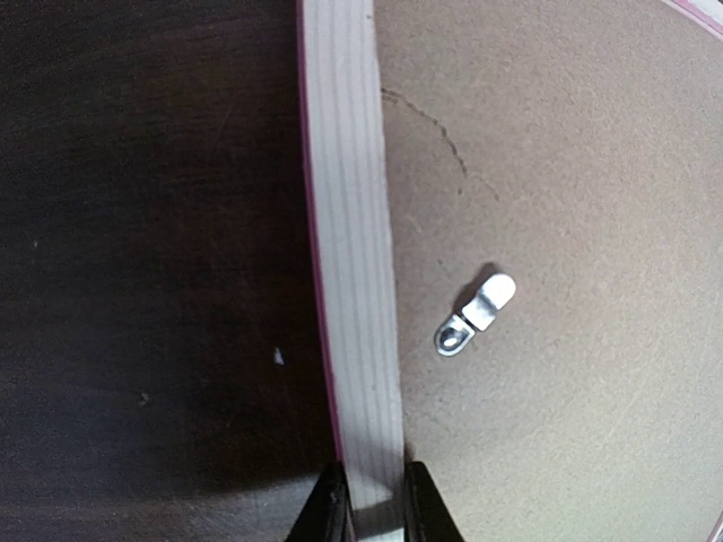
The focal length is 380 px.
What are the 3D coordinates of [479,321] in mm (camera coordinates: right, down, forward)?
(30, 11, 100)

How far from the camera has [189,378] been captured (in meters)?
0.087

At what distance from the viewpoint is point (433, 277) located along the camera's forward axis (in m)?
0.096

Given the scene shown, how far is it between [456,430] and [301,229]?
7.2 centimetres

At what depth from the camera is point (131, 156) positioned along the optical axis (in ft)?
0.243

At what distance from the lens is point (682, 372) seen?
130 mm

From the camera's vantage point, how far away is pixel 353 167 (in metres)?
0.083

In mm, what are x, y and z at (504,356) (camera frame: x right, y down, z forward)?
(39, 21, 104)

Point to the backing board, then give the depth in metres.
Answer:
[565, 169], 0.100 metres

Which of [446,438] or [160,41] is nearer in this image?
[160,41]

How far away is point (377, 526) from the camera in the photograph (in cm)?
9.1

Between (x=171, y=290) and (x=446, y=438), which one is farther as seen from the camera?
(x=446, y=438)

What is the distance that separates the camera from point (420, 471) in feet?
0.277

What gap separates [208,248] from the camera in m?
0.083

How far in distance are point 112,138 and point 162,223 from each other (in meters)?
0.025

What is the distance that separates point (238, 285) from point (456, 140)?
6.5cm

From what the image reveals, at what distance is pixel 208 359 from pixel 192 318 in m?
0.011
